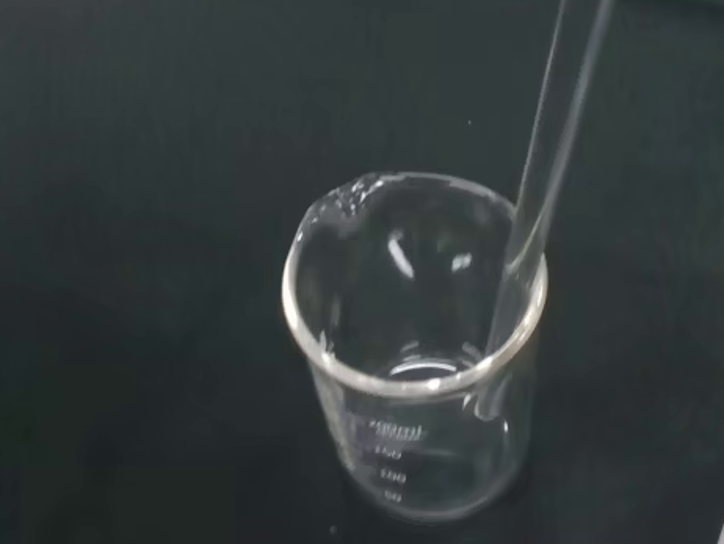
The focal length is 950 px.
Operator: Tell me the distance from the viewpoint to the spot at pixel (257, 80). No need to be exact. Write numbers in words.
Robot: Forty-three centimetres.
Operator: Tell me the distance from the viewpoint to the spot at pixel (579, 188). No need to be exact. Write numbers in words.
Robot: Thirty-eight centimetres.
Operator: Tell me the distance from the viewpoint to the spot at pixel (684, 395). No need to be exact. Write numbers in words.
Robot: Thirty-two centimetres.
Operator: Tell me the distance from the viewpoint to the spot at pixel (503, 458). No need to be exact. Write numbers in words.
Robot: Twenty-nine centimetres.
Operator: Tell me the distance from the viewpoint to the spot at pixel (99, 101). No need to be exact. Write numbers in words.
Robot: Forty-three centimetres.
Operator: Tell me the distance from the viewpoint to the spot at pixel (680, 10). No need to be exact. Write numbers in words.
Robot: Forty-three centimetres.
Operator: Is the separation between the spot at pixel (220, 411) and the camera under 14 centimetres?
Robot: No.
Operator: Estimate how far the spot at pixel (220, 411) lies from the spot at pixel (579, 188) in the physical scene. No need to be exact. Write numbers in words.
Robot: Sixteen centimetres.
